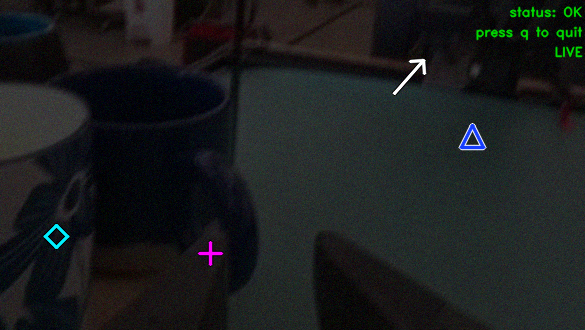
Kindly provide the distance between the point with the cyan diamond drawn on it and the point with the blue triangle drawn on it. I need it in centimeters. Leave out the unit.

51.3

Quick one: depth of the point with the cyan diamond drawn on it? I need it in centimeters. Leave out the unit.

17.9

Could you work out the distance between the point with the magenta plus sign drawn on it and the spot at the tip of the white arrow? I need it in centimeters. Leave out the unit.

76.7

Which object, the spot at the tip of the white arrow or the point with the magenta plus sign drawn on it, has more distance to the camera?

spot at the tip of the white arrow

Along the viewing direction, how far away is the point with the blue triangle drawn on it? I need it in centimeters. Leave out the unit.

61.2

